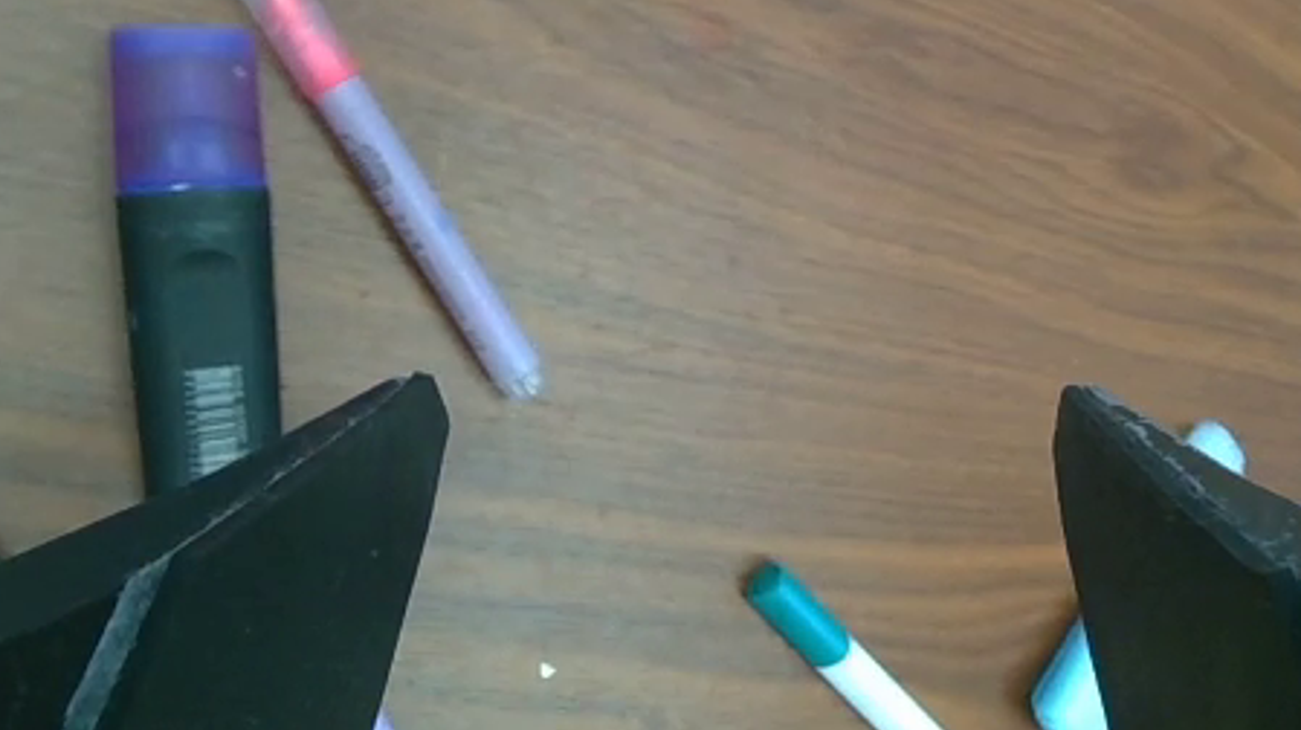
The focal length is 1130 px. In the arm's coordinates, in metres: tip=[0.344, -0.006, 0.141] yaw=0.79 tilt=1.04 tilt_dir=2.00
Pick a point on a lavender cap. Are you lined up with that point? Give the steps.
Lavender cap: at (186, 79)
Where the gripper would land if lowered straight down: (478, 372)
Offset right in the image ≈ -0.062 m
Offset up in the image ≈ 0.057 m
Image right, in the arm's axes = (cos(yaw), sin(yaw)) = (cos(0.79), sin(0.79)) = (0.704, 0.710)
Image up, in the arm's axes = (-sin(yaw), cos(yaw)) = (-0.710, 0.704)
Move = offset right × image right + offset up × image up = -0.062 × (0.704, 0.710) + 0.057 × (-0.710, 0.704) = (-0.084, -0.004) m
Target = tip + move = (0.344, -0.006) + (-0.084, -0.004) = (0.260, -0.010) m
Distance to move = √((-0.084)² + (-0.004)²) = 0.084 m
Lined up (within 0.02 m)? 0.084 ≥ 0.02, so no
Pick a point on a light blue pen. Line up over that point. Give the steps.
Light blue pen: at (783, 601)
Where the gripper would land if lowered straight down: (478, 372)
Offset right in the image ≈ 0.080 m
Offset up in the image ≈ -0.060 m
Image right, in the arm's axes = (cos(yaw), sin(yaw)) = (cos(0.79), sin(0.79)) = (0.704, 0.710)
Image up, in the arm's axes = (-sin(yaw), cos(yaw)) = (-0.710, 0.704)
Move = offset right × image right + offset up × image up = 0.080 × (0.704, 0.710) + (-0.060) × (-0.710, 0.704) = (0.099, 0.015) m
Target = tip + move = (0.344, -0.006) + (0.099, 0.015) = (0.443, 0.009) m
Distance to move = √(0.099² + 0.015²) = 0.100 m
Lined up before the move (within 0.02 m)? 0.100 ≥ 0.02, so no
